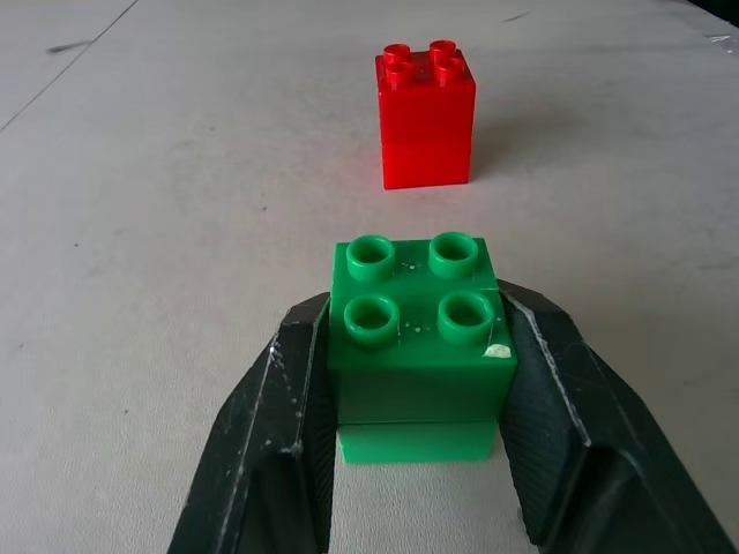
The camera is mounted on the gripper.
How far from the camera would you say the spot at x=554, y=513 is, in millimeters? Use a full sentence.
The camera sees the spot at x=554, y=513 at a depth of 68 mm.
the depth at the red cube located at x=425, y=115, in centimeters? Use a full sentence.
The red cube located at x=425, y=115 sits 14.5 cm from the camera.
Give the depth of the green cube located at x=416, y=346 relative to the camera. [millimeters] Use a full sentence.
The distance between the lens and the green cube located at x=416, y=346 is 75 mm.
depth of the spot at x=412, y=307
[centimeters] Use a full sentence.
In this image, the depth of the spot at x=412, y=307 is roughly 8.1 cm.
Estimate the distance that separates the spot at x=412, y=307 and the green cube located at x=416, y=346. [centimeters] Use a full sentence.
Taking depth into account, the spot at x=412, y=307 and the green cube located at x=416, y=346 are 0.8 cm apart.
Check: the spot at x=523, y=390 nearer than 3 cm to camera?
No.
